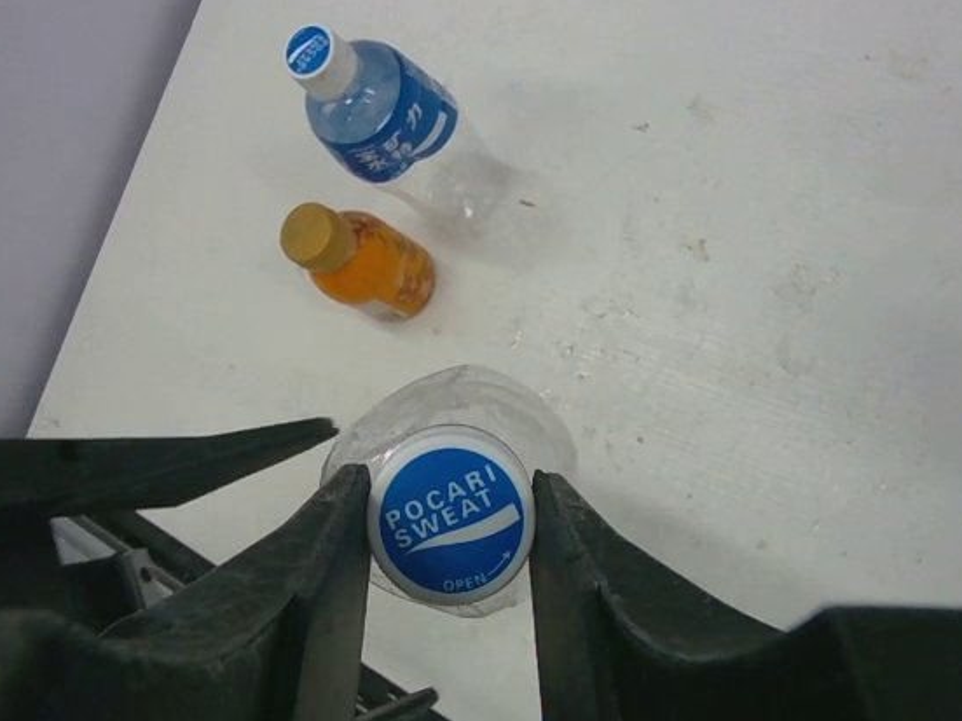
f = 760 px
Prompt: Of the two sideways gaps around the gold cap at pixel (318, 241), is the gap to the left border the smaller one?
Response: yes

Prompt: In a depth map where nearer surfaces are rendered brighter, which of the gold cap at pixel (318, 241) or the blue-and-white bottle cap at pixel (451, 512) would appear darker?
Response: the gold cap

